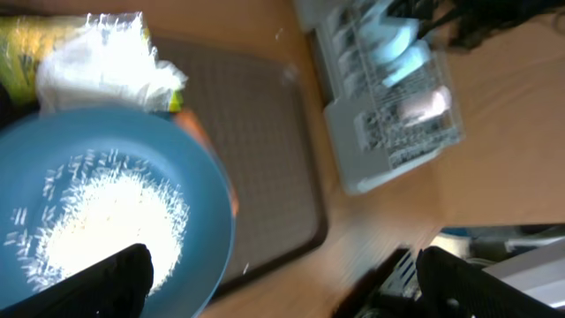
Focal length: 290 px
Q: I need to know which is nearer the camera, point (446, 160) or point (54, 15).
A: point (54, 15)
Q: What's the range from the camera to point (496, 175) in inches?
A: approx. 33.2 inches
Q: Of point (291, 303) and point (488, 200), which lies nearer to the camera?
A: point (291, 303)
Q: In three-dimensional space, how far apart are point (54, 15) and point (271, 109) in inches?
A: approx. 10.6 inches
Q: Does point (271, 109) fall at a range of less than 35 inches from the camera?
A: yes
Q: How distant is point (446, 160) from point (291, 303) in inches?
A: approx. 29.7 inches
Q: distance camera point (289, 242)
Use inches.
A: approx. 16.1 inches
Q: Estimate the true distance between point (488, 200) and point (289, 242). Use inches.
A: approx. 30.2 inches
